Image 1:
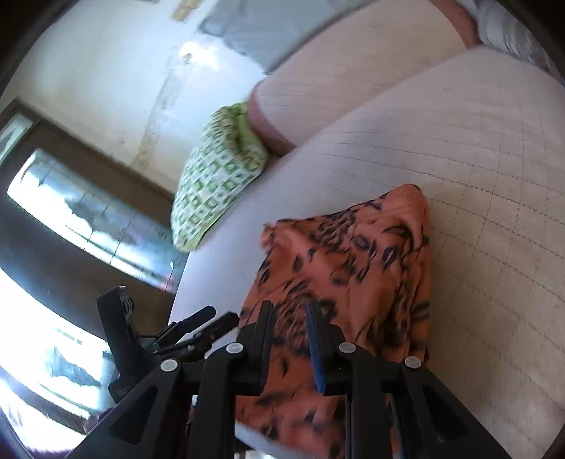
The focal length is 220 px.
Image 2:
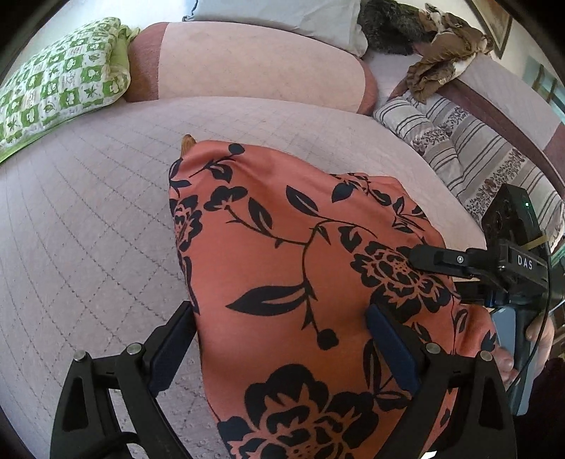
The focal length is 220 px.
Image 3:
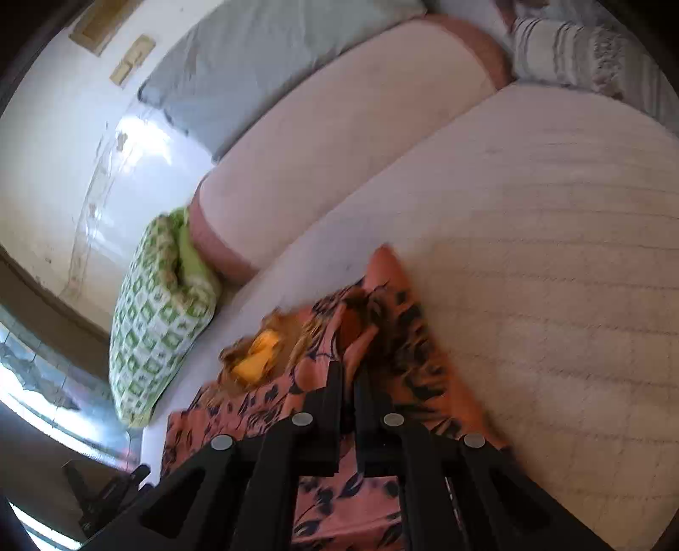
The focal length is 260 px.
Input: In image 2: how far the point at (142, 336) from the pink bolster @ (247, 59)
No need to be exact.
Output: approximately 595 millimeters
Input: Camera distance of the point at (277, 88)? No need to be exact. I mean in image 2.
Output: approximately 482 millimeters
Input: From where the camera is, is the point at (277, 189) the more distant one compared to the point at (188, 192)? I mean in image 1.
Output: no
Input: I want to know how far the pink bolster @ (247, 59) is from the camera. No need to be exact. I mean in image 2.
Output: approximately 398 millimeters
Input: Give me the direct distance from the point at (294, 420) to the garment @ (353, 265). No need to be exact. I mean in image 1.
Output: approximately 143 millimeters
